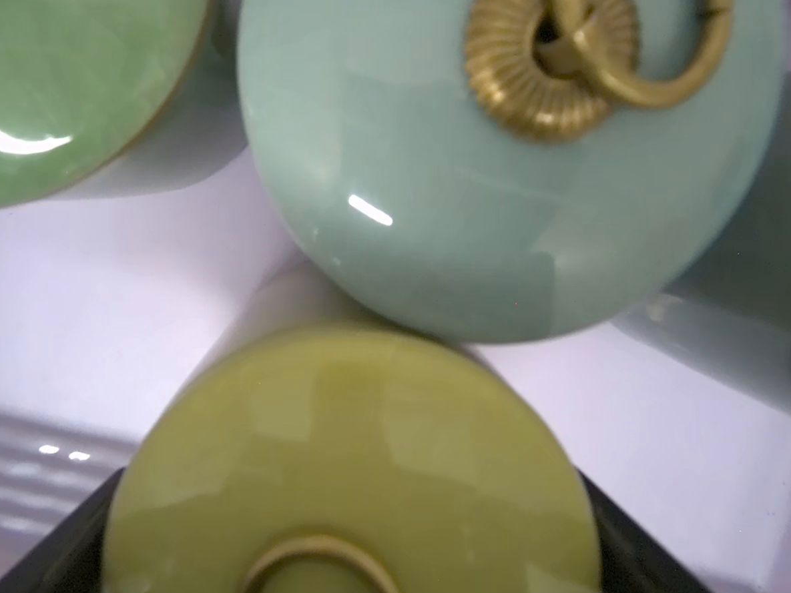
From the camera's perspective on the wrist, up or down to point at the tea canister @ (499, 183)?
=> up
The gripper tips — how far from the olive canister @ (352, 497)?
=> approx. 4.0 centimeters
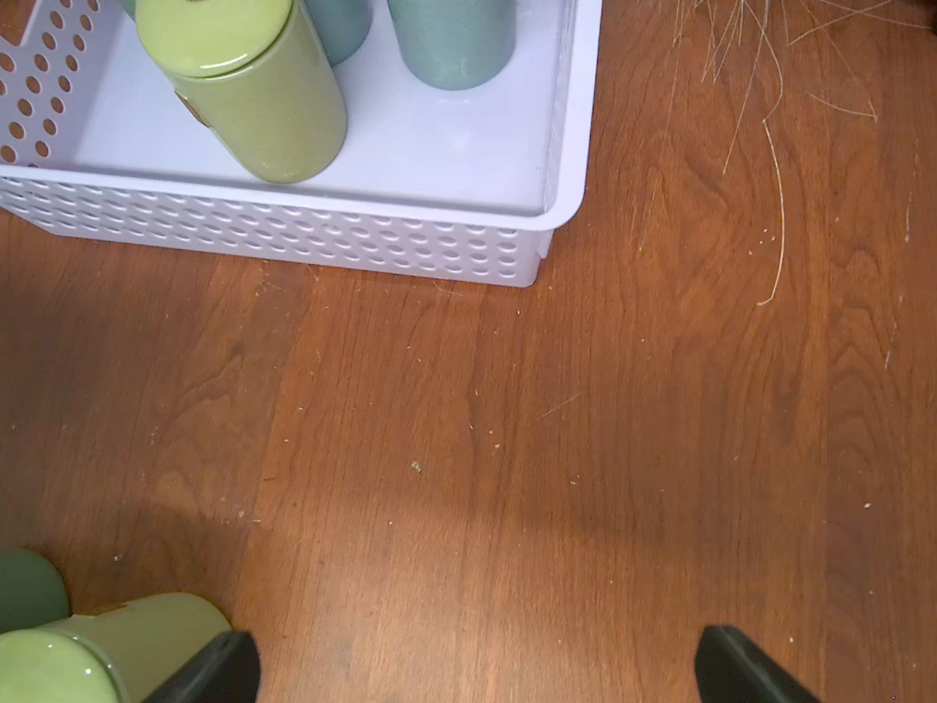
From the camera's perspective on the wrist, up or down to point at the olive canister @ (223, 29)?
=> up
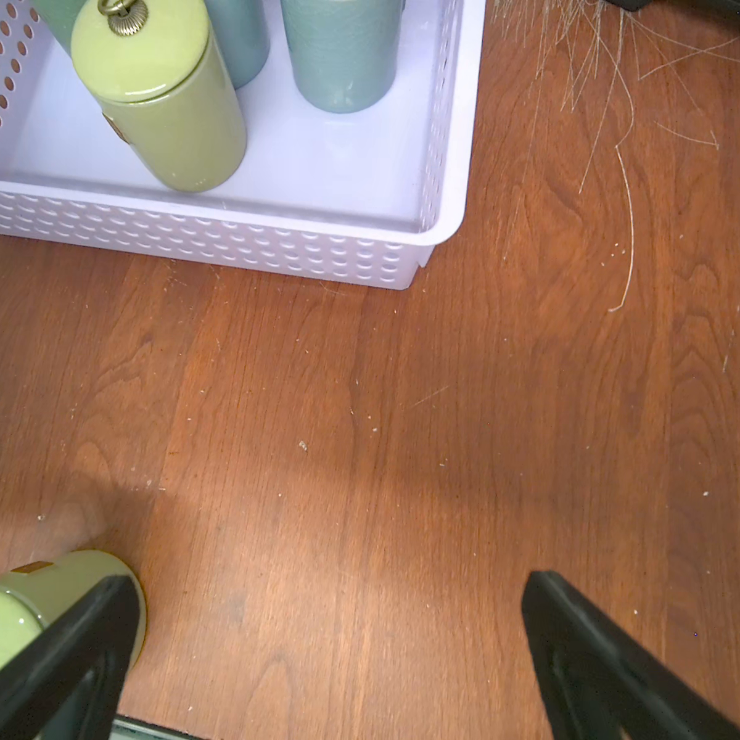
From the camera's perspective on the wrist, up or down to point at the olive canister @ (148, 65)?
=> up
